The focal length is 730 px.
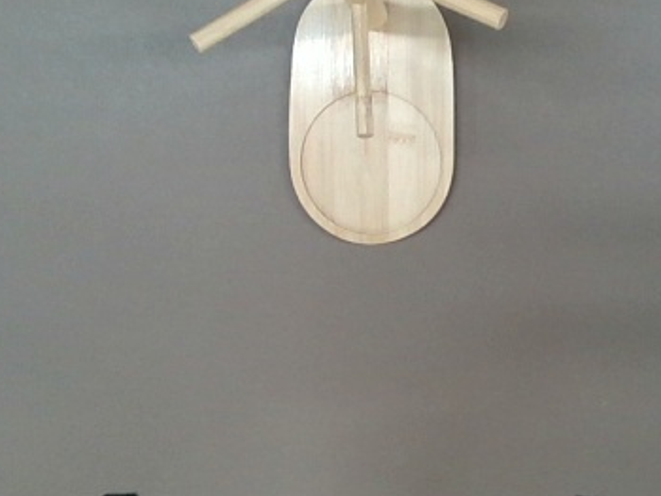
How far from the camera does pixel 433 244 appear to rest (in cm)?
63.2

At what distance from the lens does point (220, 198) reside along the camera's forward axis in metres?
0.649

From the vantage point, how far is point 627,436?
2.103 ft

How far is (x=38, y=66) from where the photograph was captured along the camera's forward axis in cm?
64.8

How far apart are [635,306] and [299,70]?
0.353m

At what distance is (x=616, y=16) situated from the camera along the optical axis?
0.583m

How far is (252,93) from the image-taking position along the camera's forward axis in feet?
2.069

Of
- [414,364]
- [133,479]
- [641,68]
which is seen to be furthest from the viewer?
[133,479]

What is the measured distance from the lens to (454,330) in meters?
0.643

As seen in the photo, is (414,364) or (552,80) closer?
(552,80)

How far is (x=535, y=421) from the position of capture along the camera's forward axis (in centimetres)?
64.9

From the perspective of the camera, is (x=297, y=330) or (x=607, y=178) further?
(x=297, y=330)

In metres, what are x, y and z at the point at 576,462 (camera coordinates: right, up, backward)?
(0.227, -0.199, -0.651)

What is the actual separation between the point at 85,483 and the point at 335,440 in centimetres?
24.3

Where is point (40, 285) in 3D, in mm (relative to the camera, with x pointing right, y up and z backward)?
(-258, -34, -681)

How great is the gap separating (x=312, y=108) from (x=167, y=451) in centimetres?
34.6

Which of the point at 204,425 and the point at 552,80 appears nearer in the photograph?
the point at 552,80

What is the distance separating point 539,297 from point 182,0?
1.290ft

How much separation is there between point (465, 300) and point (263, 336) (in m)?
0.184

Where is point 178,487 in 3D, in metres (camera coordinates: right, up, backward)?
(-0.142, -0.227, -0.702)

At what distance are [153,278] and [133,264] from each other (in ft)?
0.071

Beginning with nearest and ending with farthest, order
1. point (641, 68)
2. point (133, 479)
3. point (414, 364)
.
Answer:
point (641, 68)
point (414, 364)
point (133, 479)

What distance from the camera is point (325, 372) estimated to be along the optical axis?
0.664 m
